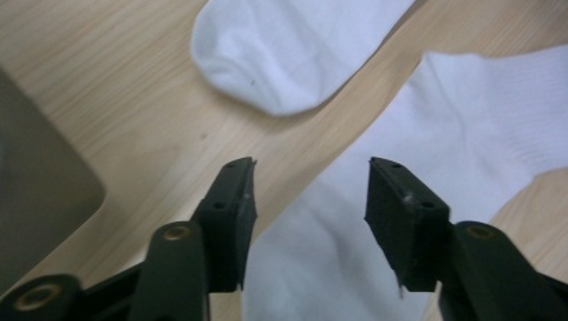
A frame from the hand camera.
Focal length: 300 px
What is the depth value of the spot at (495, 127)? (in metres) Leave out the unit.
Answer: 0.177
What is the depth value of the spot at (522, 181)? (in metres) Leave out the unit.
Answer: 0.172
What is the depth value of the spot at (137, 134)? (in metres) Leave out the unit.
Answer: 0.153
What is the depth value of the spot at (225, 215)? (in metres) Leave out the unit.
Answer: 0.072
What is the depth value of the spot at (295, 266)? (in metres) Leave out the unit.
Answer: 0.150
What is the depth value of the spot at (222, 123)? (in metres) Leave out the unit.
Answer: 0.159
